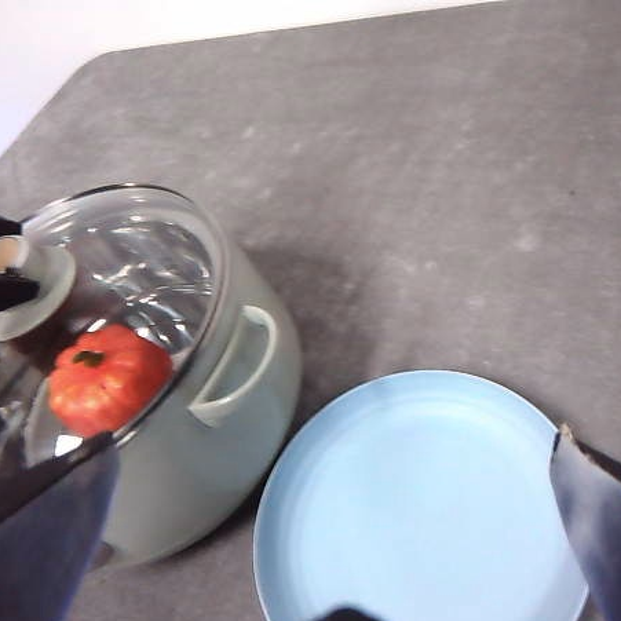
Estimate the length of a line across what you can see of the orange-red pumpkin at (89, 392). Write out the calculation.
Real size: about 7.3 cm
Edge pixels: (60, 422), (143, 339)
Size in the image = sqrt((143 - 60)^2 + (422 - 339)^2) = 117 px
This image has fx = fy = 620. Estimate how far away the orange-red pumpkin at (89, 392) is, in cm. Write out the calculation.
Distance from the camera = focal length * real size / size in the image = 620 * 7.3 / 117 = 38.7 cm
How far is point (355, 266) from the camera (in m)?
0.52
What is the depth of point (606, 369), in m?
0.40
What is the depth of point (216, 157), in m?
0.69
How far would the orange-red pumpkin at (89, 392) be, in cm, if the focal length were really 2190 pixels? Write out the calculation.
Distance from the camera = focal length * real size / size in the image = 2190 * 7.3 / 117 = 136.6 cm
